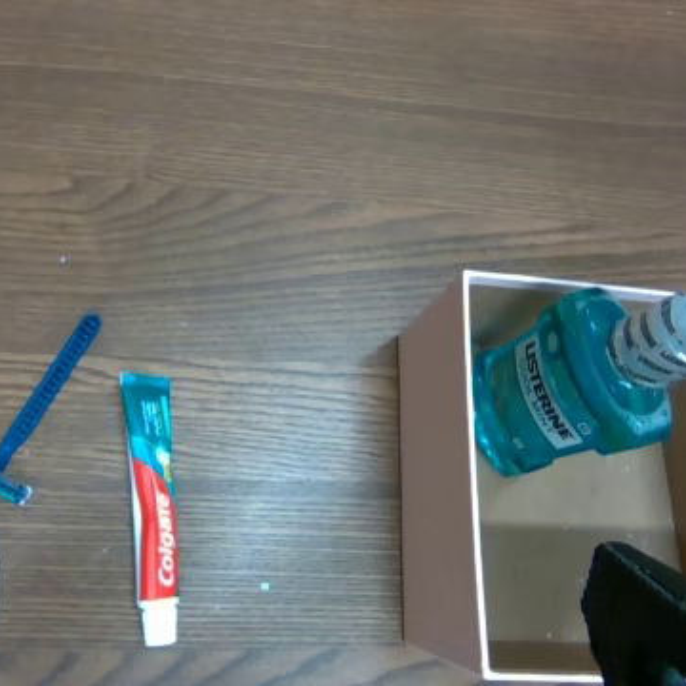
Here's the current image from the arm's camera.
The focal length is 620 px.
Operator: Panning which way, right or left, would be a mistake if you want the toothpaste tube centred in the shot?
Robot: right
Operator: Which half of the photo should I crop off to keep the toothpaste tube, right or left?
Robot: right
